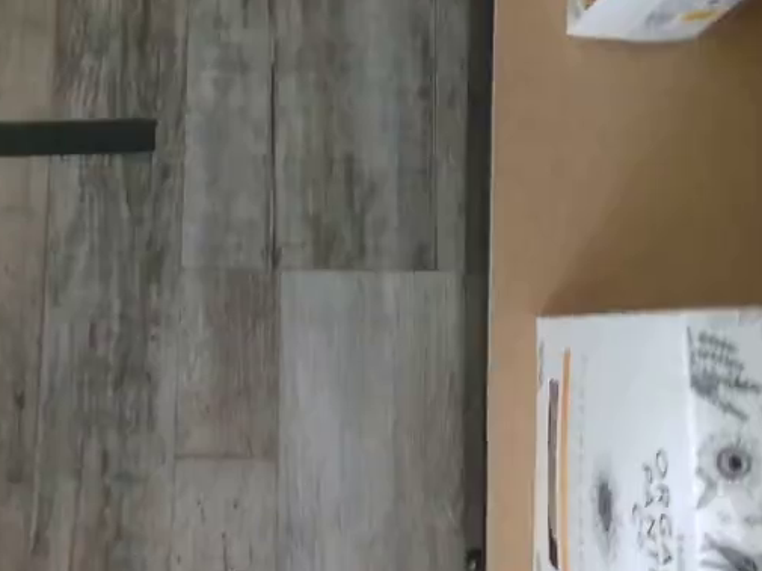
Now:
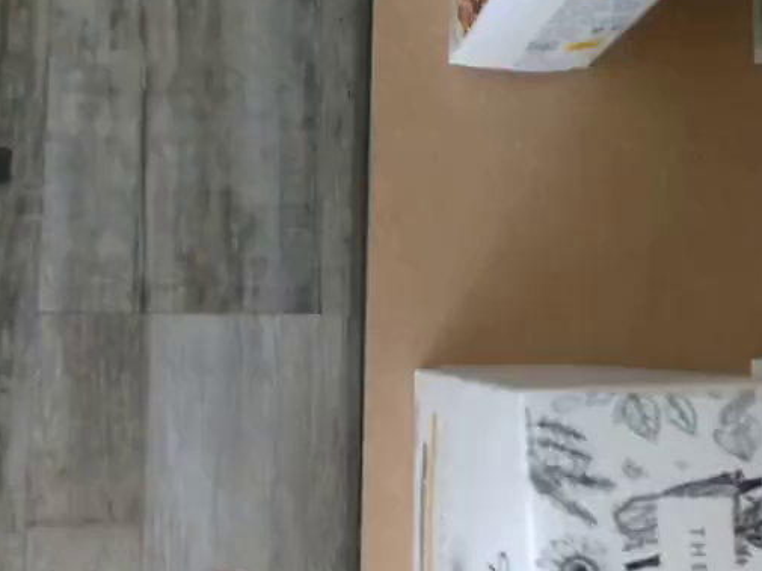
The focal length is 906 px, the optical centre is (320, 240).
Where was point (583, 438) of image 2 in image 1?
[736, 350]
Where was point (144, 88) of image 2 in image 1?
[272, 63]
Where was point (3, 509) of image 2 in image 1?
[154, 443]
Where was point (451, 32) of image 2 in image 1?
[570, 5]
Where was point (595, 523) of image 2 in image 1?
[747, 420]
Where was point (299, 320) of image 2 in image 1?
[417, 277]
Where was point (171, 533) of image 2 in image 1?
[303, 468]
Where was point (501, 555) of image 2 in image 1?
[658, 453]
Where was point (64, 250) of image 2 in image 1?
[203, 211]
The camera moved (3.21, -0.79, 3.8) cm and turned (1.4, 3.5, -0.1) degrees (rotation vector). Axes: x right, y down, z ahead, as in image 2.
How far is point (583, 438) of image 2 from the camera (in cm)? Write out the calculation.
Same point in image 1: (736, 350)
Lens distortion: small
With the camera's turn undone = (736, 350) rotated by (-1.4, -3.5, 0.1) degrees = (672, 370)
Parallax in x = 672 - 583 = 89 px
Pixels from centre = 672 - 320 = 352 px
Depth = (focal length · move right - pixels from centre · move ahead) / parallax = (906 · 3.21 - 352 · 3.8) / 89 = (2908.26 - 1337.6) / 89 = 1570.66 / 89 = 17.6 cm
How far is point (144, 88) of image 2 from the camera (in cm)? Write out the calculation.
Same point in image 1: (272, 63)
Lens distortion: small
With the camera's turn undone = (272, 63) rotated by (-1.4, -3.5, 0.1) degrees = (217, 85)
Parallax in x = 217 - 144 = 73 px
Pixels from centre = 217 - 320 = -103 px
Depth = (focal length · move right - pixels from centre · move ahead) / parallax = (906 · 3.21 - (-103) · 3.8) / 73 = (2908.26 - (-391.4)) / 73 = 3299.66 / 73 = 45.2 cm
